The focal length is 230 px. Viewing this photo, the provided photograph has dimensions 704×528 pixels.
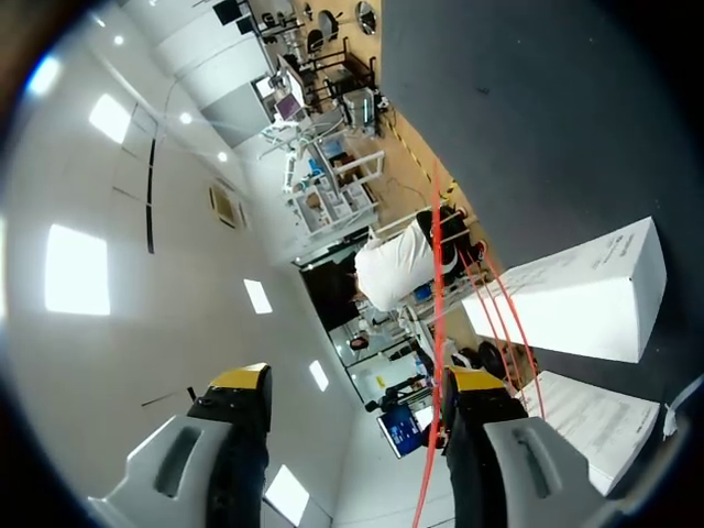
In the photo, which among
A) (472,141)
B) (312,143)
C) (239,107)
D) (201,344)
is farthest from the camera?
(239,107)

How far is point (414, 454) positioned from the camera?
2.599 m

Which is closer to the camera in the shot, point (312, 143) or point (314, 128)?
point (314, 128)

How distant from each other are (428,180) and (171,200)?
292.2cm

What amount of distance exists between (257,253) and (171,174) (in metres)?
2.454

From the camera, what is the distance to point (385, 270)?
136.9cm

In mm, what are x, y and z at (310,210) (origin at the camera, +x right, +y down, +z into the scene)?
(-975, -1210, 4652)

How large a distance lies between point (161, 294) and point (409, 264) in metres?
2.079

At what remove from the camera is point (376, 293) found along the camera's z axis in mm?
1409

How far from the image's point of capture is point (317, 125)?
2.241m

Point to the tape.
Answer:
(437, 275)

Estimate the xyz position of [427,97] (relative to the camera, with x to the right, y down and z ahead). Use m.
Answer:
(0.119, -0.293, 0.304)

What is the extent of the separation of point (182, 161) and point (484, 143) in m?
3.813

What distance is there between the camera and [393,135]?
85.65 inches

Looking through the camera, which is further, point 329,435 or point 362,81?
point 329,435

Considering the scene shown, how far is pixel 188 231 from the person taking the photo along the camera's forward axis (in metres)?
2.274

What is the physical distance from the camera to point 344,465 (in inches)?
115.58

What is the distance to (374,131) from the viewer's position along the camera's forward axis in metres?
2.370
